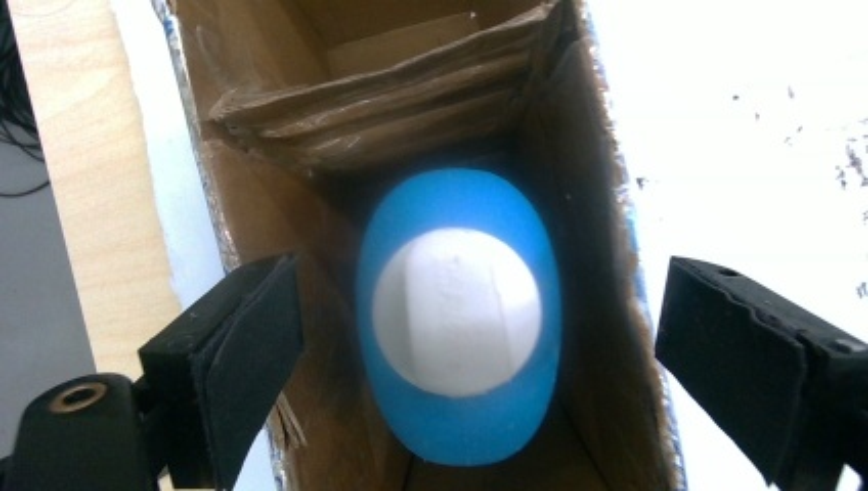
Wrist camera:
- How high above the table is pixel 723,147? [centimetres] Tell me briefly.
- Pixel 723,147 is 0.0 cm above the table.
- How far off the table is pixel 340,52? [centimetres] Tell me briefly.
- Pixel 340,52 is 1.7 cm above the table.
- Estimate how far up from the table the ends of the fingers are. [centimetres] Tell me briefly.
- To bring its tips level with the table, the hand must descend 17.3 cm.
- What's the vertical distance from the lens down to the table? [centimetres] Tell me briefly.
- The camera is 28.6 cm above the table.
